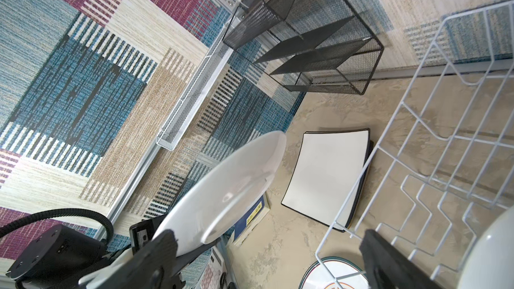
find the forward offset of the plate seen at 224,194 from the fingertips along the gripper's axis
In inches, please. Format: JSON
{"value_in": 3}
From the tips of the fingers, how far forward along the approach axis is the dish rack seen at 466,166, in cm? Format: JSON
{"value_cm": 19}
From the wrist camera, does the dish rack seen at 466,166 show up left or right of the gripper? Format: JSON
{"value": "right"}
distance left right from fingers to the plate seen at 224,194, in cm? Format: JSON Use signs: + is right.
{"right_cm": -4}
